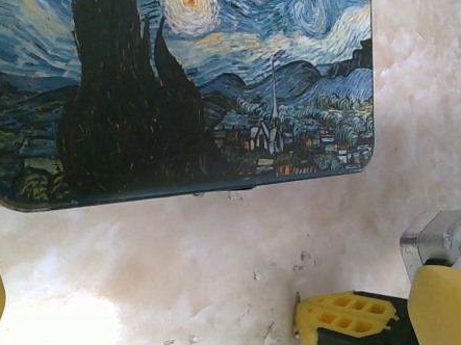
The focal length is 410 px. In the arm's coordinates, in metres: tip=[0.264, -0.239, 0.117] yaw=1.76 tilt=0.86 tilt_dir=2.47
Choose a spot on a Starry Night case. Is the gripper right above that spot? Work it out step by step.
Starry Night case: pixel (155, 37)
Spot straight below the gripper: (43, 226)
Offset right in the image ≈ 0.003 m
Offset up in the image ≈ 0.064 m
Image right, in the arm's axes = (cos(yaw), sin(yaw)) = (cos(1.76), sin(1.76)) = (-0.188, 0.982)
Image up, in the arm's axes = (-sin(yaw), cos(yaw)) = (-0.982, -0.188)
Move = offset right × image right + offset up × image up = 0.003 × (-0.188, 0.982) + 0.064 × (-0.982, -0.188) = (-0.063, -0.009) m
New position = tip + move = (0.264, -0.239) + (-0.063, -0.009) = (0.201, -0.248) m
Length of the move = √((-0.063)² + (-0.009)²) = 0.064 m
Lined up (within 0.02 m)? 0.064 ≥ 0.02, so no
